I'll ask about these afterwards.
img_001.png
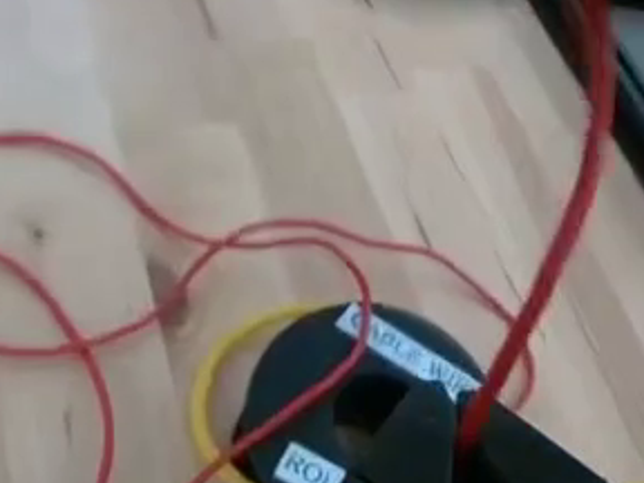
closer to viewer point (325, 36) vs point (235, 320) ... point (235, 320)
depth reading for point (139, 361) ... 8 inches
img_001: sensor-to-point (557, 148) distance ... 13 inches
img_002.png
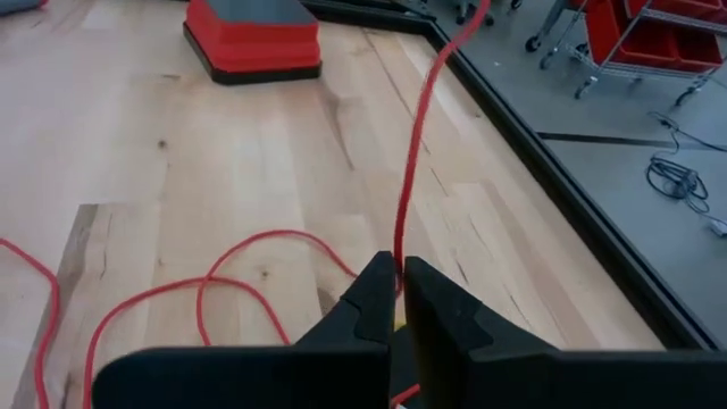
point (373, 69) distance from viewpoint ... 17 inches
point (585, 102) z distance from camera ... 99 inches
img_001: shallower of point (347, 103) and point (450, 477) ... point (450, 477)
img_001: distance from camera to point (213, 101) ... 11 inches
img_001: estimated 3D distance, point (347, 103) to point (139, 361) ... 6 inches
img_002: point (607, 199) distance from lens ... 69 inches
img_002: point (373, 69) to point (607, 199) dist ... 69 inches
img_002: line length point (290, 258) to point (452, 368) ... 7 inches
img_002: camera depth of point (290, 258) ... 9 inches
